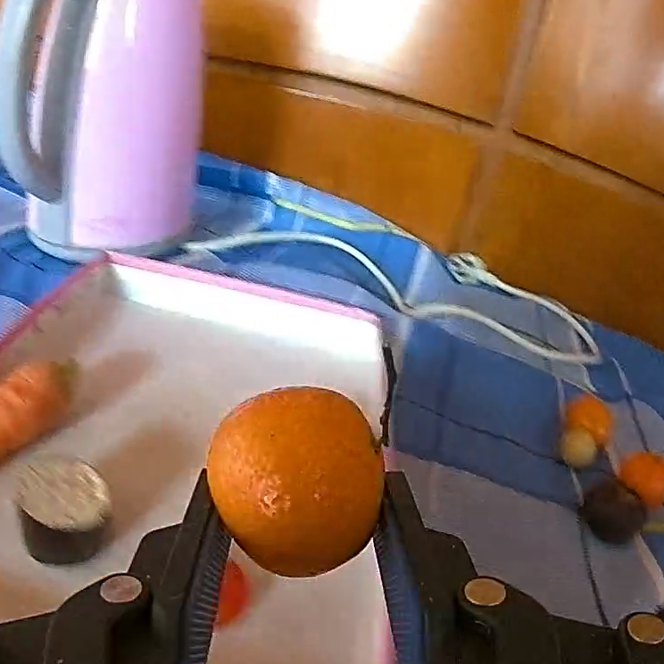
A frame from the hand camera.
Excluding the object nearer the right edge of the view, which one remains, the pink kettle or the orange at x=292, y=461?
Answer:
the pink kettle
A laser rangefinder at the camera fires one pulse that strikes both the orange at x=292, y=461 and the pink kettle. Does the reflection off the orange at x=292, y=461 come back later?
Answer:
no
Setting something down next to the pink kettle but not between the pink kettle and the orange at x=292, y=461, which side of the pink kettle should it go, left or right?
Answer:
left
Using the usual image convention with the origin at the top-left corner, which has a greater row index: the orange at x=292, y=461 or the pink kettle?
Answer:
the orange
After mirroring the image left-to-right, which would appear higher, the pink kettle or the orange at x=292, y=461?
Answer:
the pink kettle
